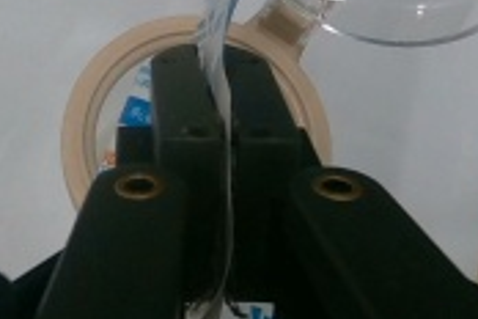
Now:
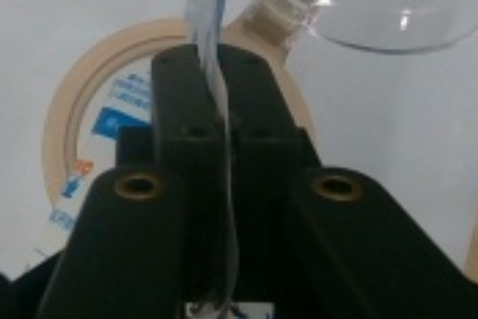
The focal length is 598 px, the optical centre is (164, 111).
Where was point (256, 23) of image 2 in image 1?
[272, 20]
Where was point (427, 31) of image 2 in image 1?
[440, 22]
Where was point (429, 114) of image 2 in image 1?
[440, 125]
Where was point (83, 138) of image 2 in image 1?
[101, 129]
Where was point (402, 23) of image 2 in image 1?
[416, 15]
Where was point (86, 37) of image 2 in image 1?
[101, 43]
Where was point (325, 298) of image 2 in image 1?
on the gripper
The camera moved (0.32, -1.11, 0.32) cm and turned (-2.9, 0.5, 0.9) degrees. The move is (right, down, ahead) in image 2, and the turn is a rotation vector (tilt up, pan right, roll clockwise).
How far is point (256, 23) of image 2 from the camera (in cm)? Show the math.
Match in image 1: (272, 20)
Lens distortion: small
Corrected for the turn = (272, 20) rotated by (2.9, -0.5, -0.9) degrees = (266, -13)
Parallax in y = -13 - 23 = -36 px
Pixels from centre = -13 - 111 = -124 px
Depth = (focal length * move down - pixels from centre * move ahead) / parallax = (598 * (-1.11) - (-124) * 0.32) / (-36) = (-663.78 - (-39.68)) / (-36) = -624.1 / (-36) = 17.3 cm
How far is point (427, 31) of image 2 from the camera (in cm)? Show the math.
Match in image 1: (440, 22)
Lens distortion: small
Corrected for the turn = (440, 22) rotated by (2.9, -0.5, -0.9) degrees = (434, -13)
Parallax in y = -13 - 31 = -44 px
Pixels from centre = -13 - 111 = -124 px
Depth = (focal length * move down - pixels from centre * move ahead) / parallax = (598 * (-1.11) - (-124) * 0.32) / (-44) = (-663.78 - (-39.68)) / (-44) = -624.1 / (-44) = 14.2 cm
